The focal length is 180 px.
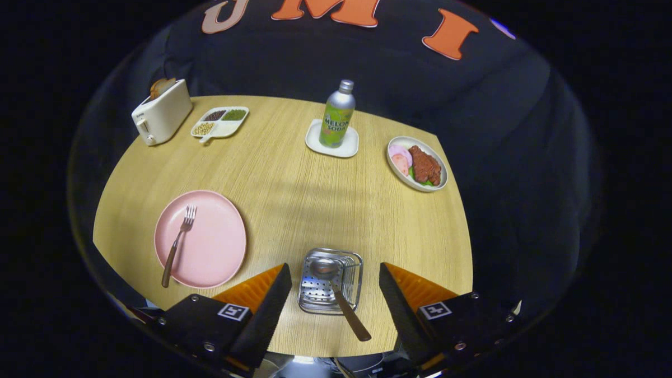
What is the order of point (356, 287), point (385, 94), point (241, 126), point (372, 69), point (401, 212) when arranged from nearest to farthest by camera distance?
1. point (356, 287)
2. point (401, 212)
3. point (241, 126)
4. point (372, 69)
5. point (385, 94)

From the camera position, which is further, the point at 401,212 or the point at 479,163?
the point at 479,163

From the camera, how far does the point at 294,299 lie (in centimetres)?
23.9

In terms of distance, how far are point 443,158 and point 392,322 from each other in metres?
0.553

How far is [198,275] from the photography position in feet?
0.703

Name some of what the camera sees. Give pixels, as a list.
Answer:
- wire cutlery holder (331, 279)

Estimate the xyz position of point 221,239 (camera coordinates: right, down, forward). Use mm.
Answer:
(-201, 100, 266)

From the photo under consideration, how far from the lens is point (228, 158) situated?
368mm

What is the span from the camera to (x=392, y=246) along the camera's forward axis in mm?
329

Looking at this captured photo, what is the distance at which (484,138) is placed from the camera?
55.5cm

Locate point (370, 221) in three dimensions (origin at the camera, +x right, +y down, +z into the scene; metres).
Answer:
(0.068, 0.073, 0.353)

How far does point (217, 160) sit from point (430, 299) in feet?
1.511

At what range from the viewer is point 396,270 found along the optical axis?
119 mm

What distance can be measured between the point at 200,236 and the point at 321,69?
2.162 feet

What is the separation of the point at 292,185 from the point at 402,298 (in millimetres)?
321

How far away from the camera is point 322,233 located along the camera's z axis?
0.320 m

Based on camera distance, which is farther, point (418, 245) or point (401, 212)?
point (401, 212)

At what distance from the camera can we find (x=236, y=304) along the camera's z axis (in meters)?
0.071
